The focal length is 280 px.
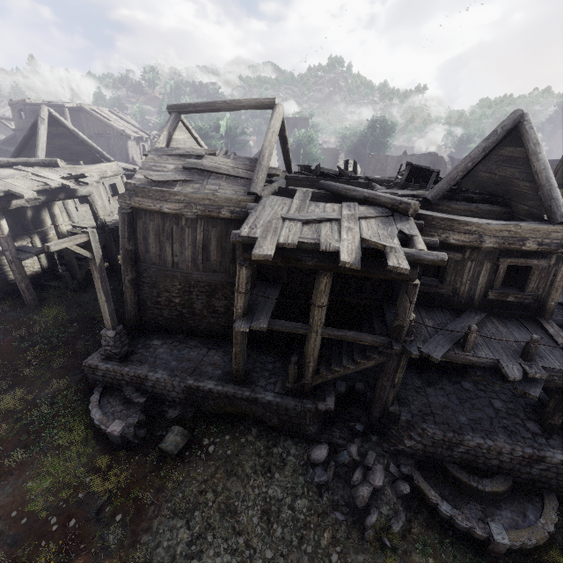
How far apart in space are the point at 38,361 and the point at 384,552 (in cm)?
1374

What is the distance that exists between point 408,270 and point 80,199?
78.2 feet

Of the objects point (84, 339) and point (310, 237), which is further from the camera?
point (84, 339)

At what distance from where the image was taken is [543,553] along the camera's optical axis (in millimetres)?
7043

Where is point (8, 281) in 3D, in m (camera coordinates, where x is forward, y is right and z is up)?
(13.53, -13.13, 0.02)

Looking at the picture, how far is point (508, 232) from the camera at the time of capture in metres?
8.39

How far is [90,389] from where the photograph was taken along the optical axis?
10.6m

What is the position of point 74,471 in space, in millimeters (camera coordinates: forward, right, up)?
(8352, -6146, -5650)

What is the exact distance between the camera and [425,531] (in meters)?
7.40

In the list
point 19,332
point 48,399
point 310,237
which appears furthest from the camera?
point 19,332

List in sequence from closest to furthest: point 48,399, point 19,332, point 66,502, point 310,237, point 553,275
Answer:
point 310,237, point 66,502, point 553,275, point 48,399, point 19,332

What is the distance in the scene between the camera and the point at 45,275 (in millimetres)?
14984

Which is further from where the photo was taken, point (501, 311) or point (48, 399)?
point (48, 399)

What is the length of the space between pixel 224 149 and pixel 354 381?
9.98m

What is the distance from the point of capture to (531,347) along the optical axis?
7352 millimetres

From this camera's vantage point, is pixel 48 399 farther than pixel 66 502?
Yes

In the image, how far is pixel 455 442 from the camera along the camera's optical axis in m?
7.96

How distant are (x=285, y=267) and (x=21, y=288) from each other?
11668mm

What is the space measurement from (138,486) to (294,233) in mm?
8444

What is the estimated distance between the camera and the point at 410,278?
7.16m

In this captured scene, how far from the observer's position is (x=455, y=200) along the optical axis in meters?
10.9

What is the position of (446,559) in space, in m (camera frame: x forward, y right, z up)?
(6.98, 4.09, -6.88)

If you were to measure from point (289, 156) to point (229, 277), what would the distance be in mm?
8269
